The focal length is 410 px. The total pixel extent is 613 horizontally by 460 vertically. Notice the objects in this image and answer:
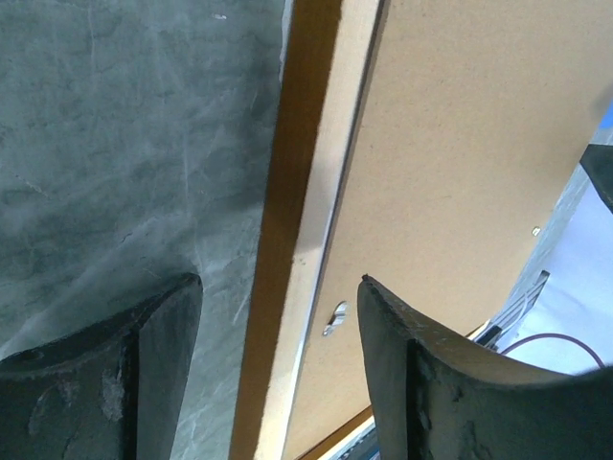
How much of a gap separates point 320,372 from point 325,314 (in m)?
0.050

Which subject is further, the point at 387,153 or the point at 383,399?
the point at 387,153

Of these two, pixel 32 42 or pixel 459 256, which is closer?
pixel 32 42

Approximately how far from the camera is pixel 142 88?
4.15 inches

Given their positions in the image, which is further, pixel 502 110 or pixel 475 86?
pixel 502 110

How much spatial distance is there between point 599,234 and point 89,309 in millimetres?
749

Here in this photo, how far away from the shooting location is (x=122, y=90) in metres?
0.102

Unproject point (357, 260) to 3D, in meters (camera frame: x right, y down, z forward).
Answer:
(0.025, 0.014, 0.200)

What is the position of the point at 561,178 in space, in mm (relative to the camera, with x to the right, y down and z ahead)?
(242, -49, 397)

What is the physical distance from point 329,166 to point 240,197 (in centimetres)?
3.4

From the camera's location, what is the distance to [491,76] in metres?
0.205

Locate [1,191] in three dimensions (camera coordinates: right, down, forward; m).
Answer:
(-0.071, -0.009, 0.094)

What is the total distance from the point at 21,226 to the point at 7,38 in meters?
0.044

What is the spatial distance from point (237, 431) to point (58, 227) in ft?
0.529

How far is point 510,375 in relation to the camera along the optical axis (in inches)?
2.51

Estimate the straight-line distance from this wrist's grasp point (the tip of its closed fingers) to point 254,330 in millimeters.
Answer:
47

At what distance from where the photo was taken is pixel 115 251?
0.122 meters

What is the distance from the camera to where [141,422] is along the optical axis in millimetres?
90

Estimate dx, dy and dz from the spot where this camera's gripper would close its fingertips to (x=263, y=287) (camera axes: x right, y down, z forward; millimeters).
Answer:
(-7, 6, 24)

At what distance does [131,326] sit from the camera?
0.092 m

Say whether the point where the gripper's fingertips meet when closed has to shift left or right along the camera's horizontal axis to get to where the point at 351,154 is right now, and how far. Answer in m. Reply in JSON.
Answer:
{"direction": "right", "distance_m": 0.027}

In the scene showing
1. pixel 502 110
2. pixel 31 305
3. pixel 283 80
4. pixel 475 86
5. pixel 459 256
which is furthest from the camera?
pixel 459 256

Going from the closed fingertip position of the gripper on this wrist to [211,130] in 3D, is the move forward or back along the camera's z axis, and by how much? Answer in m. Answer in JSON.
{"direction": "back", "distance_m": 0.023}

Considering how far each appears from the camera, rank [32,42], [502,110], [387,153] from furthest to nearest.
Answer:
[502,110], [387,153], [32,42]

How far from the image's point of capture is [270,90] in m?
0.134

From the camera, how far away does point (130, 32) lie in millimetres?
97

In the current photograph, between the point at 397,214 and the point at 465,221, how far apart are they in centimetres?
9.6
